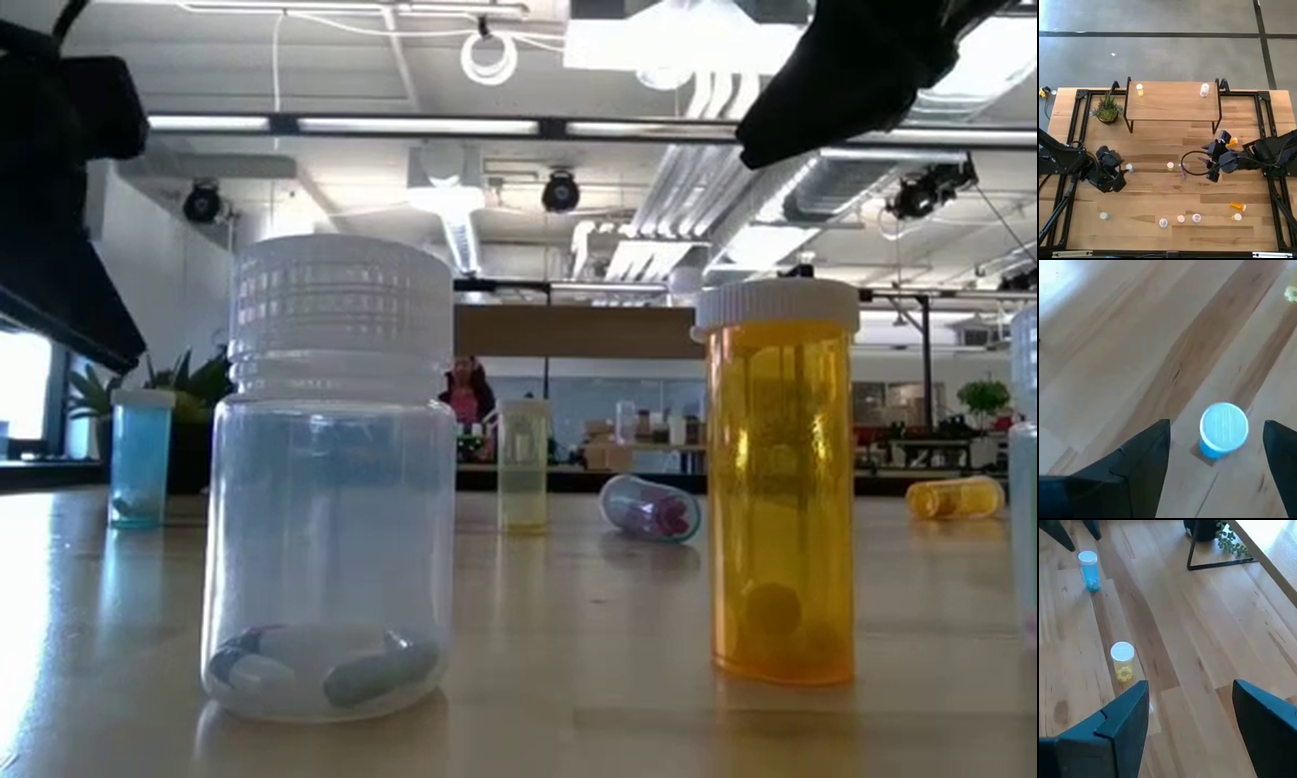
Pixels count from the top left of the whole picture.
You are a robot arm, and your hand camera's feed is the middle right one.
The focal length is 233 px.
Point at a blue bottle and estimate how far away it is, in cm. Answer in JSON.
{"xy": [1224, 430], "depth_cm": 12.4}
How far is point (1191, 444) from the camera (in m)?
0.19
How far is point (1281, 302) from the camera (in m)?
0.24
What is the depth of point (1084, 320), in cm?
22.7
